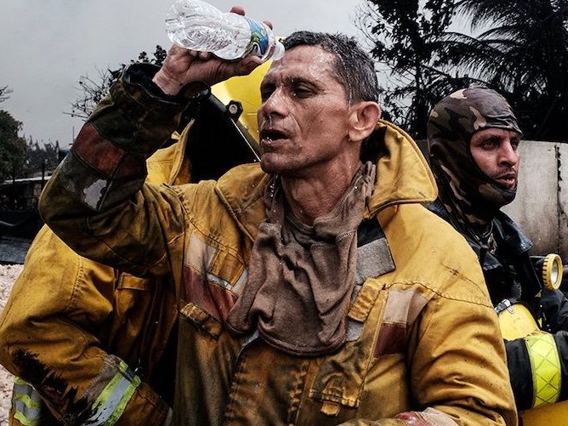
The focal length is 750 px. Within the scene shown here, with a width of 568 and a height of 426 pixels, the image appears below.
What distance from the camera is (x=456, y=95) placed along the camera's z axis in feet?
10.8

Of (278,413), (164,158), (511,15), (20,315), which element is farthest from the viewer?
(511,15)

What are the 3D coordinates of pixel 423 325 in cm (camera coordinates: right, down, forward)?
(33, 27, 180)

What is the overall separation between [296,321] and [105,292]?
0.71 m

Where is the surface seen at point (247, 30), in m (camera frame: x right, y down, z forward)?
(-0.09, -0.45, 1.85)

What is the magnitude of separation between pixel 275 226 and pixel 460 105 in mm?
1559

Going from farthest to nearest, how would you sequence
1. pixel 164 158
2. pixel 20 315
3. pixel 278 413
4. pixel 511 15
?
pixel 511 15
pixel 164 158
pixel 20 315
pixel 278 413

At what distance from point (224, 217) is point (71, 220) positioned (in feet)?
1.45

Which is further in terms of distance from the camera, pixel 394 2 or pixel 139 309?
pixel 394 2

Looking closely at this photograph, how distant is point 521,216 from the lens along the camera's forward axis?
13.7m

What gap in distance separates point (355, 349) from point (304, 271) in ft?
0.74

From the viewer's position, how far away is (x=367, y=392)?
179 centimetres

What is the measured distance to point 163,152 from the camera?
2680mm

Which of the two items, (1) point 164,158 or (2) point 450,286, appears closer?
(2) point 450,286

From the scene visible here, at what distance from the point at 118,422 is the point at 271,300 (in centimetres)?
71

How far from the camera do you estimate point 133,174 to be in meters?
1.75

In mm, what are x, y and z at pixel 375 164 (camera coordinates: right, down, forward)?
(262, -139, 2163)

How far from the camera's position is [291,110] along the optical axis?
6.46ft

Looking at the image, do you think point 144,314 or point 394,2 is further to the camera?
point 394,2

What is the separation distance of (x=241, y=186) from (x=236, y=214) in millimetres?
98

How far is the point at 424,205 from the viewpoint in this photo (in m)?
2.84

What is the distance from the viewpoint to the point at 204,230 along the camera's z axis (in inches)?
78.3

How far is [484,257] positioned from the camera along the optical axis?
274 cm
